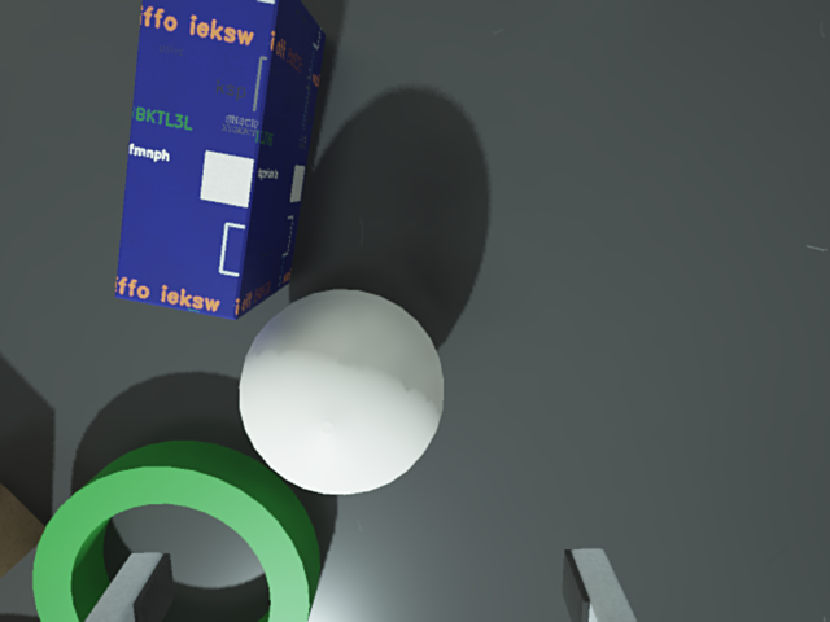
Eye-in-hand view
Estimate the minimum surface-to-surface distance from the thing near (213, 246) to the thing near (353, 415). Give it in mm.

around 6 mm

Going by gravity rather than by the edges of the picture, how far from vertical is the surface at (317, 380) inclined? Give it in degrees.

around 67°

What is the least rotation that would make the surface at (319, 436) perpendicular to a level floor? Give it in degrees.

around 82°

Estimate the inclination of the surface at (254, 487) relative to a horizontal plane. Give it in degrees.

around 90°

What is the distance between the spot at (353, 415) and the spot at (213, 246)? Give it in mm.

around 60 mm

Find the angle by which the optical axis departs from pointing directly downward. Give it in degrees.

around 12°

